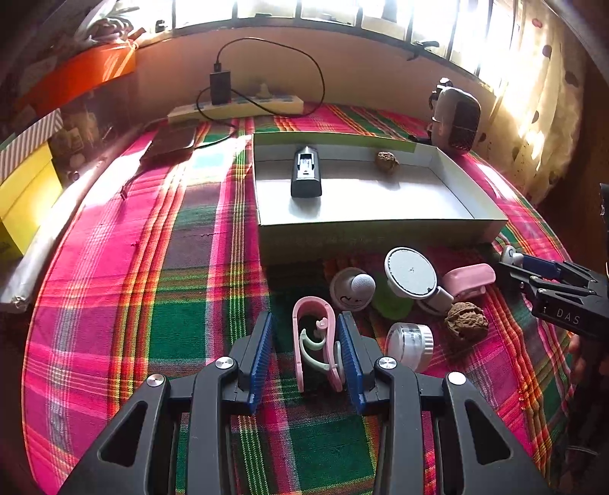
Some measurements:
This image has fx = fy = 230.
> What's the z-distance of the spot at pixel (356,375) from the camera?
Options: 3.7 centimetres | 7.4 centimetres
7.4 centimetres
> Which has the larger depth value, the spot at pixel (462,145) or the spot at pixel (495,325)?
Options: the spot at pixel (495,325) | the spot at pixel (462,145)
the spot at pixel (462,145)
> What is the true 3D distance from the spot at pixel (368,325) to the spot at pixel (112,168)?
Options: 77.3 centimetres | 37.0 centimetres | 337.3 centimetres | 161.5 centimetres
37.0 centimetres
